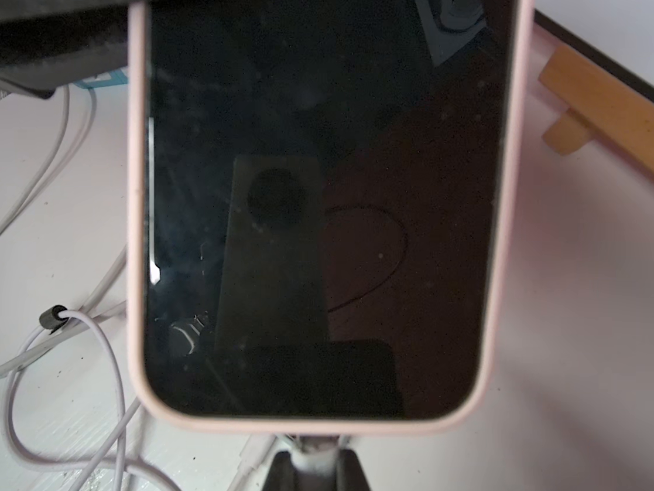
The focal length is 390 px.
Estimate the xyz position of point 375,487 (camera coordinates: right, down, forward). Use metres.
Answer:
(0.022, 0.103, 0.181)

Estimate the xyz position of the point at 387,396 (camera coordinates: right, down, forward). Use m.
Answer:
(0.012, 0.029, 0.080)

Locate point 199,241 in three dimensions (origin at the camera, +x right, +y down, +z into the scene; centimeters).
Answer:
(-2.5, -0.1, 7.6)

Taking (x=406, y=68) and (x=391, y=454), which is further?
(x=391, y=454)

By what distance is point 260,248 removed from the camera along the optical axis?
77mm

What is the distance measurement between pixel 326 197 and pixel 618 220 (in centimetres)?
21.7

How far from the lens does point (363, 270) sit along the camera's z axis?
0.260 feet

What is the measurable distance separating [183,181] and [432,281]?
0.052 m

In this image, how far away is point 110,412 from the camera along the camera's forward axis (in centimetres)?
22.0

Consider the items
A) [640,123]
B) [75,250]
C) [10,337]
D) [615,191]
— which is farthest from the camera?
[75,250]

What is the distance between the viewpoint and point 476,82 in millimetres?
79

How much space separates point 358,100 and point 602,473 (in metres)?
0.184

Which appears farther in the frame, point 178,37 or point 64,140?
point 64,140

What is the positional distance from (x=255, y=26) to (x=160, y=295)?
0.051m

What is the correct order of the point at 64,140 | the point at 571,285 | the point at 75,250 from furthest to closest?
the point at 64,140 → the point at 75,250 → the point at 571,285

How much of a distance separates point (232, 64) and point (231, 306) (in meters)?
0.043

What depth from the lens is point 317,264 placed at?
7.8 cm

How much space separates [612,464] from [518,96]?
6.59 inches

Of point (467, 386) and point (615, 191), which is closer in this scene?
point (467, 386)

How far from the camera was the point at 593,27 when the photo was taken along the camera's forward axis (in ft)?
0.700

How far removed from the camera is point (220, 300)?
0.252ft

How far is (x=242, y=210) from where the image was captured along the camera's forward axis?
77mm

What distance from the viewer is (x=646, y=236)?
0.714 ft
